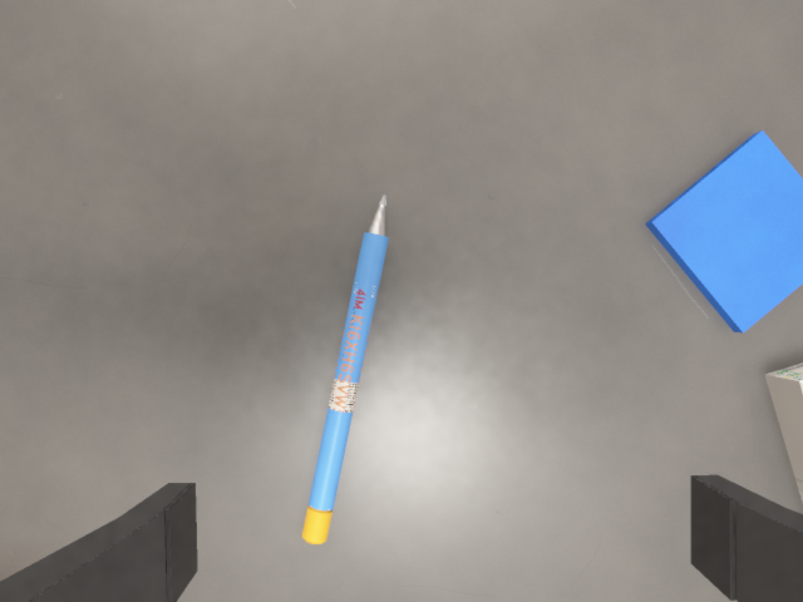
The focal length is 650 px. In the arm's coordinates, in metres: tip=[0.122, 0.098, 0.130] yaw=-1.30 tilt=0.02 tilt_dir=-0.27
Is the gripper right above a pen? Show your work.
Pen: pixel (346, 379)
Where the gripper would land: (419, 430)
Error right in the image ≈ -0.025 m
Error up in the image ≈ 0.019 m
Image right, in the arm's axes = (cos(yaw), sin(yaw)) = (cos(-1.30), sin(-1.30)) = (0.267, -0.964)
Image up, in the arm's axes = (-sin(yaw), cos(yaw)) = (0.964, 0.267)
Move = error right · image right + error up · image up = -0.025 · (0.267, -0.964) + 0.019 · (0.964, 0.267) = (0.012, 0.029) m
Goal = tip + move = (0.122, 0.098) + (0.012, 0.029) = (0.134, 0.127) m
Distance to move = √(0.012² + 0.029²) = 0.031 m
Lined up (within 0.02 m)? 0.031 ≥ 0.02, so no
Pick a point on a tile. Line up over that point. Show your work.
Tile: pixel (749, 232)
Where the gripper would land: (419, 430)
Error right in the image ≈ 0.117 m
Error up in the image ≈ 0.068 m
Image right, in the arm's axes = (cos(yaw), sin(yaw)) = (cos(-1.30), sin(-1.30)) = (0.267, -0.964)
Image up, in the arm's axes = (-sin(yaw), cos(yaw)) = (0.964, 0.267)
Move = error right · image right + error up · image up = 0.117 · (0.267, -0.964) + 0.068 · (0.964, 0.267) = (0.097, -0.095) m
Goal = tip + move = (0.122, 0.098) + (0.097, -0.095) = (0.219, 0.003) m
Distance to move = √(0.097² + (-0.095)²) = 0.136 m
Lined up before moving (within 0.02 m)? 0.136 ≥ 0.02, so no
